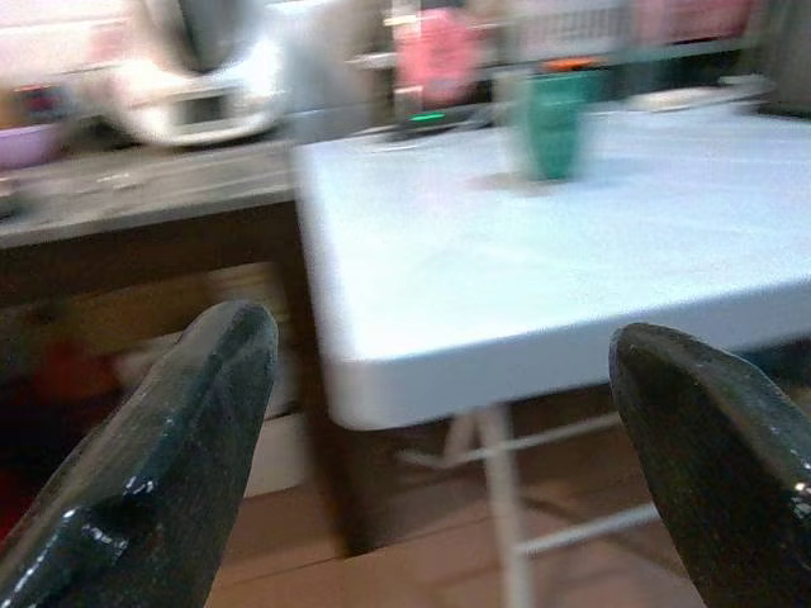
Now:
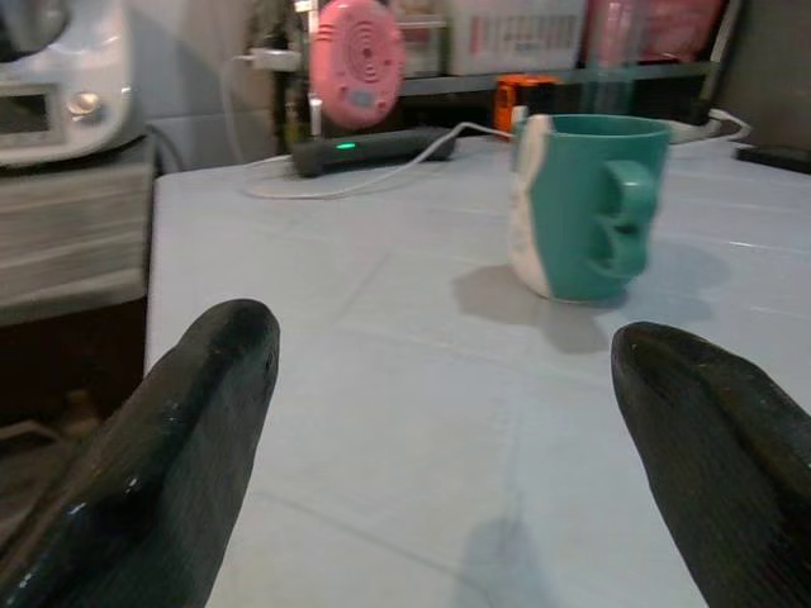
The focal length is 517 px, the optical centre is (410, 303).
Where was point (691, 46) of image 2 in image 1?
[724, 25]
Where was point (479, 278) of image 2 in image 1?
[493, 178]
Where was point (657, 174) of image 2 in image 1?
[578, 100]
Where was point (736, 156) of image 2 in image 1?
[737, 111]
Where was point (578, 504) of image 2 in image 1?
[502, 235]
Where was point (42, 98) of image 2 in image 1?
[219, 98]
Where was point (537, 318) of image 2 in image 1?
[518, 190]
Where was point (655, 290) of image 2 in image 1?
[597, 178]
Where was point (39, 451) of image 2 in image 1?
hidden
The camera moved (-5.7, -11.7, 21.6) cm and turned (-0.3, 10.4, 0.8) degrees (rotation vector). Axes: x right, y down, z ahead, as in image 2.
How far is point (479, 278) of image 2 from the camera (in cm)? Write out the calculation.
Same point in image 1: (493, 178)
Lens distortion: small
Corrected for the turn = (493, 178) rotated by (0.3, -10.4, -0.8) degrees = (397, 176)
Shift in y = 176 − 278 = -102 px
Pixels from centre = 176 − 303 = -127 px
Depth = (focal length × move down − pixels from centre × move ahead) / shift = (517 × (-11.7) − (-127) × 21.6) / (-102) = (-6048.9 − (-2743.2)) / (-102) = -3305.7 / (-102) = 32.4 cm
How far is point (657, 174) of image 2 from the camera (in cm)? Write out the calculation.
Same point in image 1: (578, 100)
Lens distortion: small
Corrected for the turn = (578, 100) rotated by (0.3, -10.4, -0.8) degrees = (477, 103)
Shift in x = 477 − 657 = -180 px
Pixels from centre = 477 − 410 = 67 px
Depth = (focal length × move right − pixels from centre × move ahead) / shift = (517 × (-5.7) − 67 × 21.6) / (-180) = (-2946.9 − 1447.2) / (-180) = -4394.1 / (-180) = 24.4 cm
